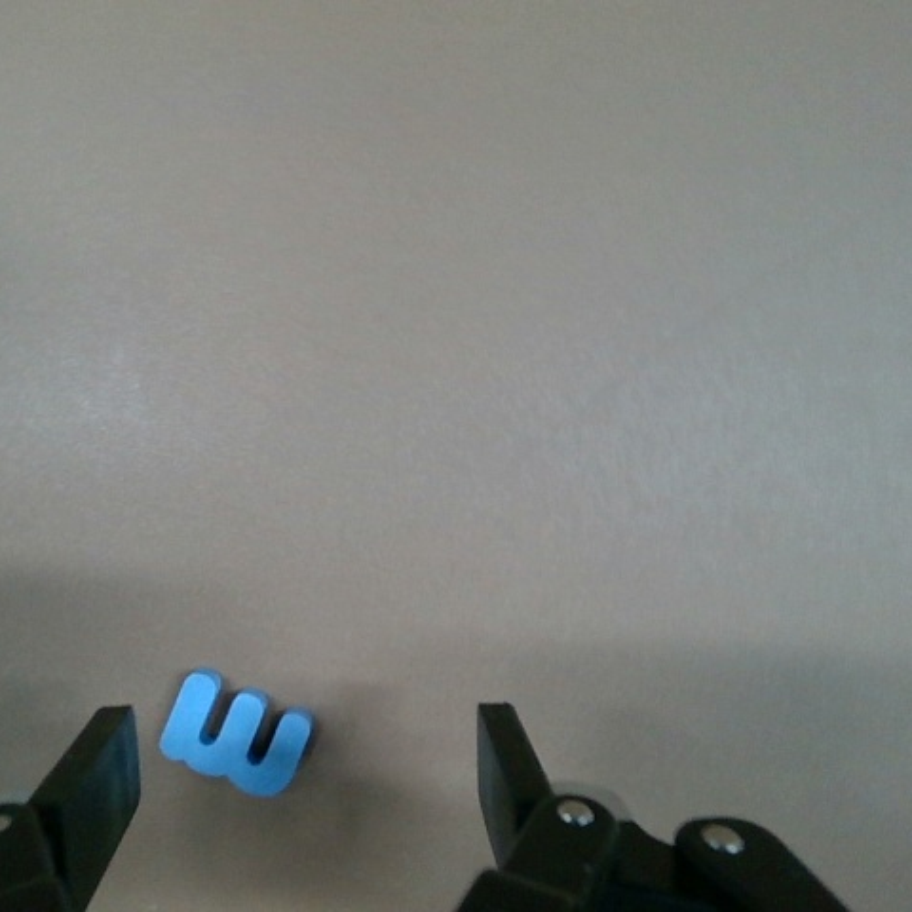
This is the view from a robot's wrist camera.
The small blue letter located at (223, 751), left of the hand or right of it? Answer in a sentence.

The answer is left.

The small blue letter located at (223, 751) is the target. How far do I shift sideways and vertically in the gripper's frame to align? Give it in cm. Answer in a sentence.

The gripper should go 2.4 cm left and 2.2 cm down.

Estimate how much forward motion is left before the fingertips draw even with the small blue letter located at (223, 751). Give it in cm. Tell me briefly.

3.0 cm.

